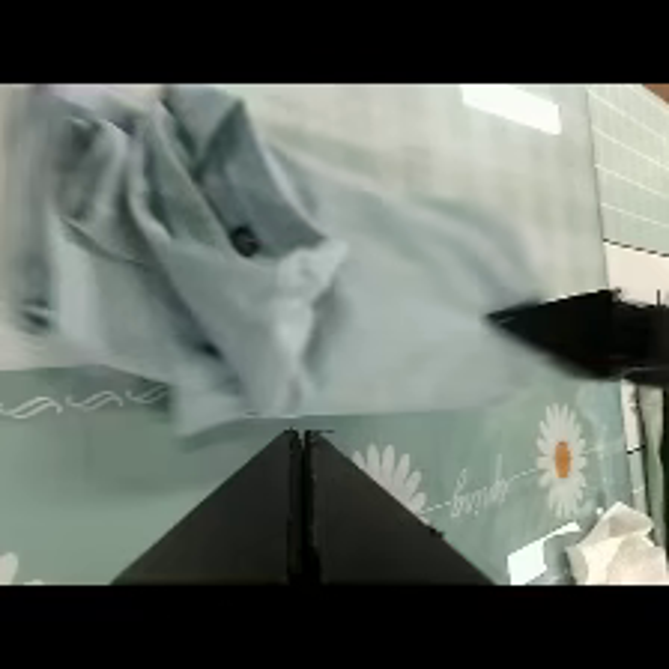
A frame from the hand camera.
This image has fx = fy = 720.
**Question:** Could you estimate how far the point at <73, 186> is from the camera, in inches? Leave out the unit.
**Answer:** 14.7

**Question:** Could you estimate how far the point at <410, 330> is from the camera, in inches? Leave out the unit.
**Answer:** 22.6

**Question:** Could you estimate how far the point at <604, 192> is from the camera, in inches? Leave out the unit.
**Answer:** 35.2

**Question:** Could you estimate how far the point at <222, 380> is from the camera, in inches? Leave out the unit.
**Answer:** 17.0

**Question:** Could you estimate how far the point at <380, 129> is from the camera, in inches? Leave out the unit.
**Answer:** 22.5

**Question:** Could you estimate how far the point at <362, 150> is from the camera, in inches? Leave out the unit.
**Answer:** 21.8

